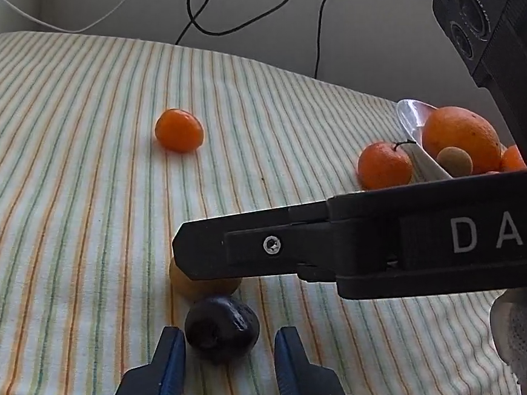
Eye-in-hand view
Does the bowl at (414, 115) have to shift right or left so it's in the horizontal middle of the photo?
Left
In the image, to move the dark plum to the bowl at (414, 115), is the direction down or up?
Up
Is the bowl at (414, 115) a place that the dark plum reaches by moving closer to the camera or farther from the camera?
Farther
